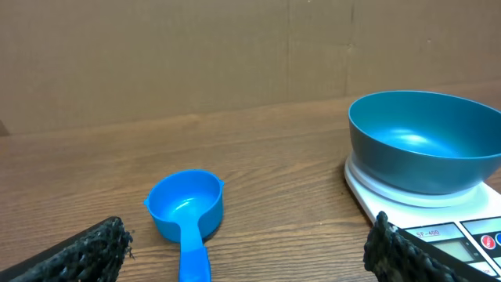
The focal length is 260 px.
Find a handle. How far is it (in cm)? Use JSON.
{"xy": [193, 265], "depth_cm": 21.3}
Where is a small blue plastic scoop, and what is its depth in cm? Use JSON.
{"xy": [183, 202], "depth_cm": 33.1}
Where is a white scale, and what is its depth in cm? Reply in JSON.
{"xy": [452, 219], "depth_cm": 26.4}
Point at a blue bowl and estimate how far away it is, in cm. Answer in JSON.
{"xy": [425, 134], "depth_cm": 35.3}
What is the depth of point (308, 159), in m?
0.412
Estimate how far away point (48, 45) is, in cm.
50.4
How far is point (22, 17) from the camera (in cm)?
47.7
